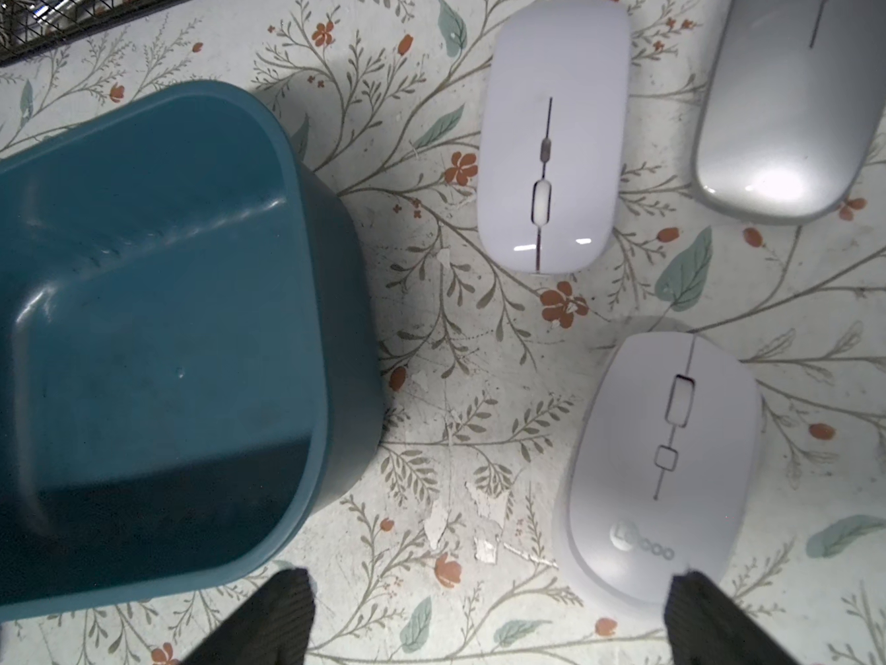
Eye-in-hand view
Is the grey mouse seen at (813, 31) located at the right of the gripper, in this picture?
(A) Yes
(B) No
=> (A)
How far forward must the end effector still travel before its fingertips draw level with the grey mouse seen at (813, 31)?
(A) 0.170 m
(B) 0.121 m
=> (B)
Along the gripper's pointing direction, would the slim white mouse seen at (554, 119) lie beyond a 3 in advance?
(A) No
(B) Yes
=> (B)
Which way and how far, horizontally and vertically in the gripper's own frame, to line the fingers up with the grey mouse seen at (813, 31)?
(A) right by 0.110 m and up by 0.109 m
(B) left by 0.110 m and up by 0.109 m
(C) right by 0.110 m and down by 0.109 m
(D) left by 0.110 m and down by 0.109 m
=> (A)
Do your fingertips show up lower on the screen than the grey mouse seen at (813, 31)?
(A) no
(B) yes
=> (B)
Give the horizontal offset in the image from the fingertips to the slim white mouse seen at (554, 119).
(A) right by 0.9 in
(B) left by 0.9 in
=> (A)
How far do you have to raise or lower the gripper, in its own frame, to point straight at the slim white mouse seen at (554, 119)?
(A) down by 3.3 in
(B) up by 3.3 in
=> (B)
